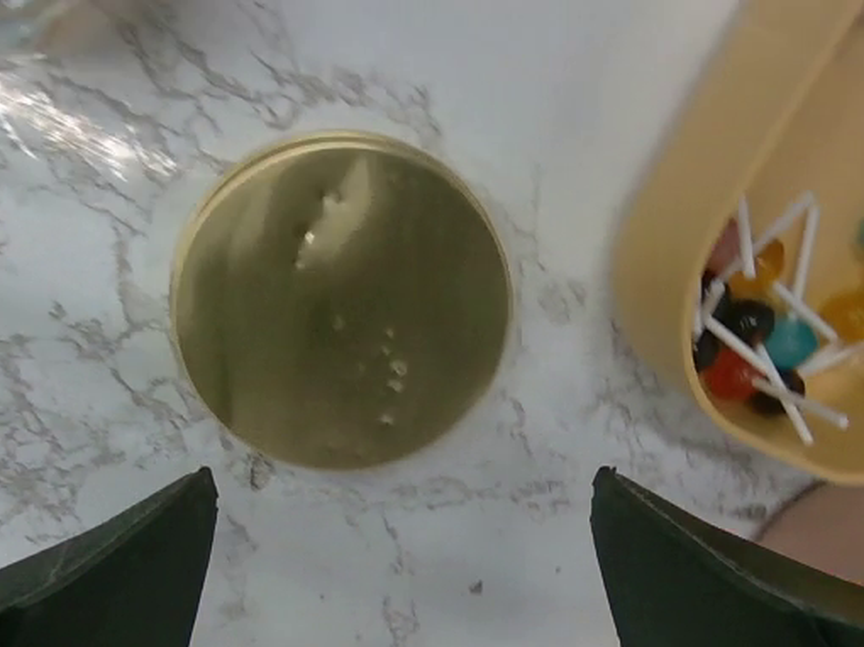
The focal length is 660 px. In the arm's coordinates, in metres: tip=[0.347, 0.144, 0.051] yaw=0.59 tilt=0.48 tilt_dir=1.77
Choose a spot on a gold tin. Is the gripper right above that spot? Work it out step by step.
Gold tin: pixel (343, 287)
Spot straight below the gripper: (380, 439)
Offset right in the picture ≈ -0.008 m
Offset up in the picture ≈ 0.042 m
Picture right, in the arm's axes = (cos(yaw), sin(yaw)) = (cos(0.59), sin(0.59)) = (0.831, 0.556)
Picture up, in the arm's axes = (-sin(yaw), cos(yaw)) = (-0.556, 0.831)
Move = offset right × picture right + offset up × picture up = -0.008 × (0.831, 0.556) + 0.042 × (-0.556, 0.831) = (-0.030, 0.030) m
Target = tip + move = (0.347, 0.144) + (-0.030, 0.030) = (0.317, 0.174) m
Distance to move = √((-0.030)² + 0.030²) = 0.042 m
Lined up (within 0.02 m)? 0.042 ≥ 0.02, so no
